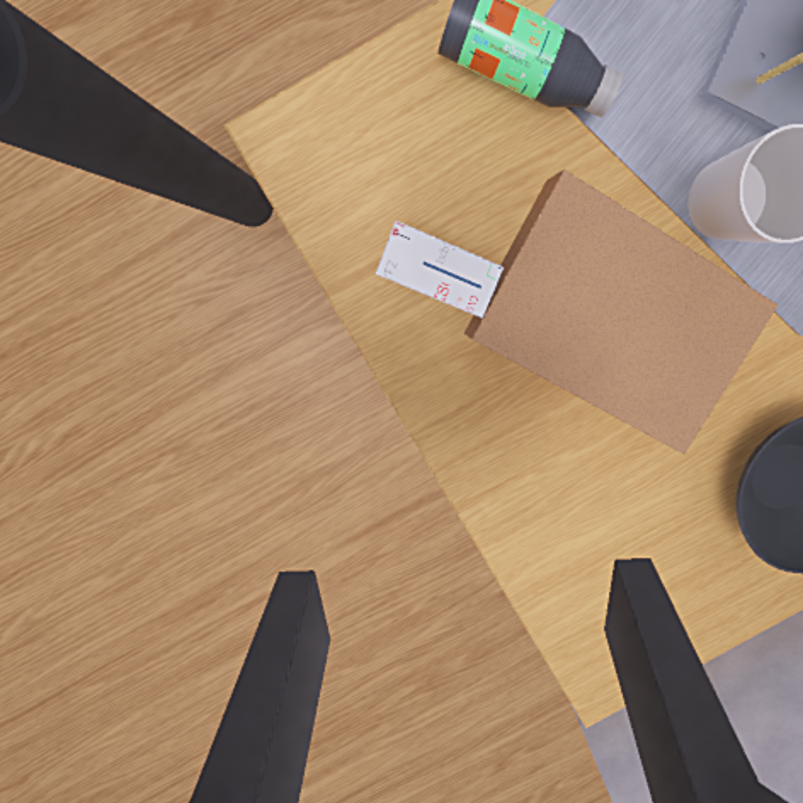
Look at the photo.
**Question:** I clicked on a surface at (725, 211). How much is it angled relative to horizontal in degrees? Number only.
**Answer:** 85

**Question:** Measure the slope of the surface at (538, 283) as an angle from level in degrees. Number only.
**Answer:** 0

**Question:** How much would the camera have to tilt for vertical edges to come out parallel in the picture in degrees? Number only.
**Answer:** 78

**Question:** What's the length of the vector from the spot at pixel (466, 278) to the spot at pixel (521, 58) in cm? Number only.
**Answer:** 15.5

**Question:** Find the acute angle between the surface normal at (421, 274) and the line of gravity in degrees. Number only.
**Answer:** 0

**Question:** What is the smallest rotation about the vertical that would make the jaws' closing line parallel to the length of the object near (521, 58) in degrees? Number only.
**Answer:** 24

